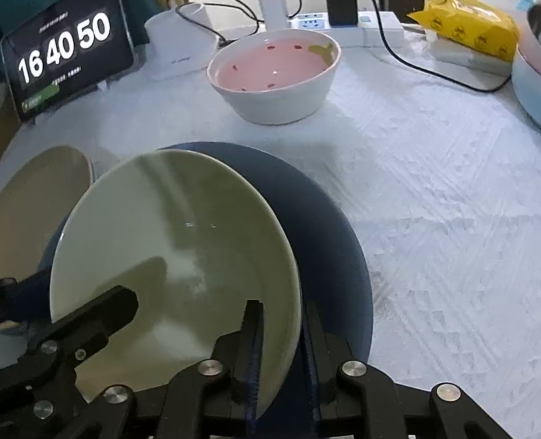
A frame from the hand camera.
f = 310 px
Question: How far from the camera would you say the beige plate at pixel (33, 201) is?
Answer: Around 27.3 centimeters

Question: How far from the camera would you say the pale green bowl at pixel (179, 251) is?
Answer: Around 15.9 centimeters

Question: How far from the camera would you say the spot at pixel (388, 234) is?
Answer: Around 19.8 centimeters

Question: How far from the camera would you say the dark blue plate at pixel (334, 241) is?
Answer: Around 11.7 centimeters

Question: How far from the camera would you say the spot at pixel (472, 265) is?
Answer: Around 17.2 centimeters

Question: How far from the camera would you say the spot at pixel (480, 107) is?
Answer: Around 24.4 centimeters

